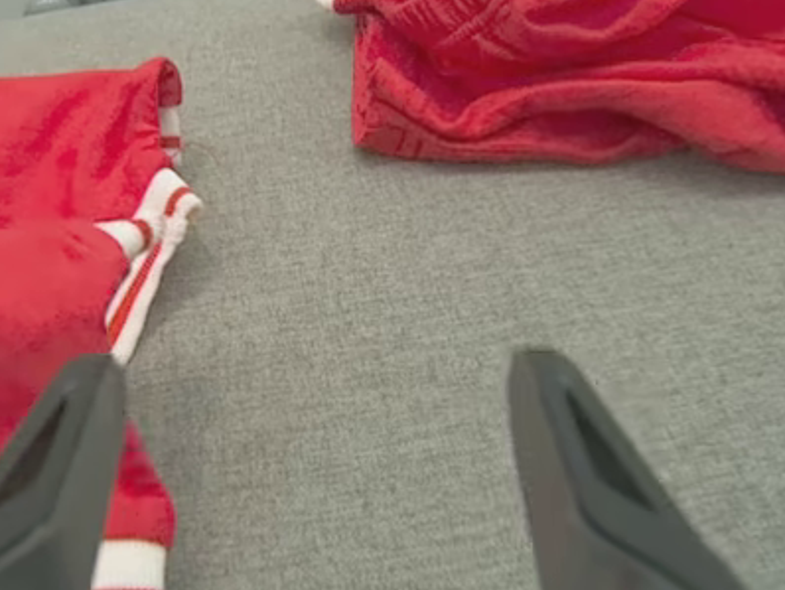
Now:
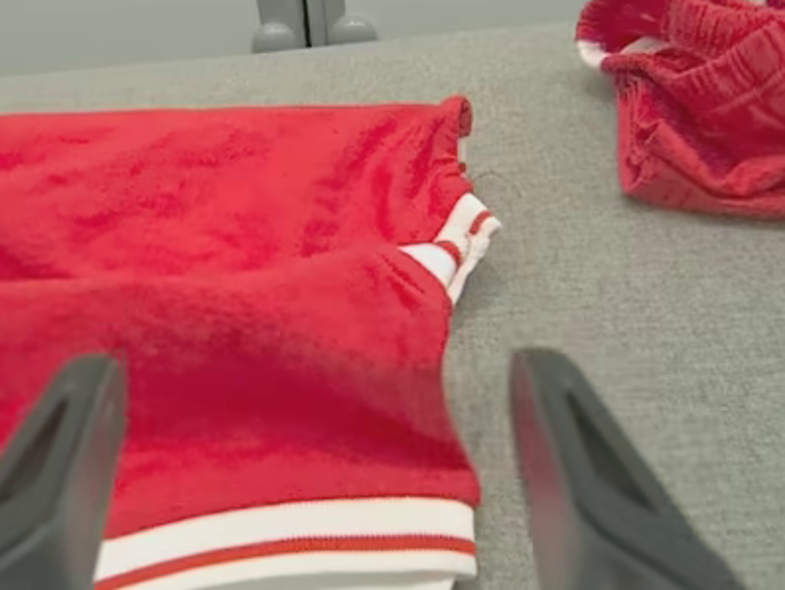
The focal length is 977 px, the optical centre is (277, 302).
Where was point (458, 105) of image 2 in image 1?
[159, 67]
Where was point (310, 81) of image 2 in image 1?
[30, 49]
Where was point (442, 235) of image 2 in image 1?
[137, 217]
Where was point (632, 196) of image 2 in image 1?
[364, 149]
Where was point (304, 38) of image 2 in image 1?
[82, 6]
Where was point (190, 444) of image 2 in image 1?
out of view
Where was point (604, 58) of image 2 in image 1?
out of view
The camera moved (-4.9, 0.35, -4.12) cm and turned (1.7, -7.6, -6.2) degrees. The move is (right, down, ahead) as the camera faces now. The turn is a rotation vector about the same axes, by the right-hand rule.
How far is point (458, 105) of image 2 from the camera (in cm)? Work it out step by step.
Same point in image 1: (159, 67)
Lens distortion: small
Without the rotation = (159, 67) rotated by (-1.7, 7.6, 6.2) degrees = (313, 94)
Shift in x = 313 - 458 = -145 px
Pixels from centre = 313 - 277 = 36 px
Depth = (focal length · move right - pixels from centre · move ahead) / shift = (977 · (-4.9) - 36 · (-4.12)) / (-145) = (-4787.3 - (-148.32)) / (-145) = -4638.98 / (-145) = 32.0 cm
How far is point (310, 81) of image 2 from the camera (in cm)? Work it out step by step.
Same point in image 1: (30, 49)
Lens distortion: small
Without the rotation = (30, 49) rotated by (-1.7, 7.6, 6.2) degrees = (191, 67)
Shift in x = 191 - 310 = -119 px
Pixels from centre = 191 - 277 = -86 px
Depth = (focal length · move right - pixels from centre · move ahead) / shift = (977 · (-4.9) - (-86) · (-4.12)) / (-119) = (-4787.3 - 354.32) / (-119) = -5141.62 / (-119) = 43.2 cm
